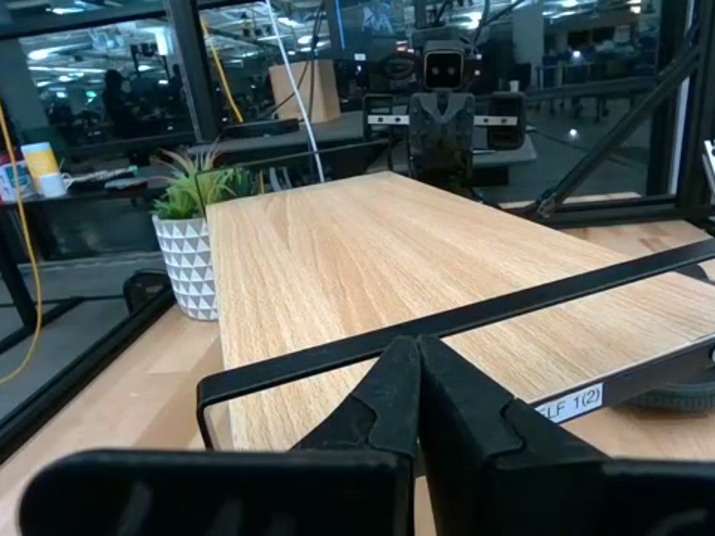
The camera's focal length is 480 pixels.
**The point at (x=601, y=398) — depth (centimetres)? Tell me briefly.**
The distance between the lens and the point at (x=601, y=398) is 15.4 cm.

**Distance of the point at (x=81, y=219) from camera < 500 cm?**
Yep

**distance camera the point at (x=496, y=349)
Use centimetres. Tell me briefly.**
The point at (x=496, y=349) is at a depth of 17.7 cm.

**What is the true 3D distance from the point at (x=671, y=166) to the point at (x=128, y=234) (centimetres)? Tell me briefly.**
distance from the point at (x=671, y=166) to the point at (x=128, y=234) is roughly 285.4 cm

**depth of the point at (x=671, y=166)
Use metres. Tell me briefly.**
The camera sees the point at (x=671, y=166) at a depth of 0.710 m.

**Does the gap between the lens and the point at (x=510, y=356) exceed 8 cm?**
Yep

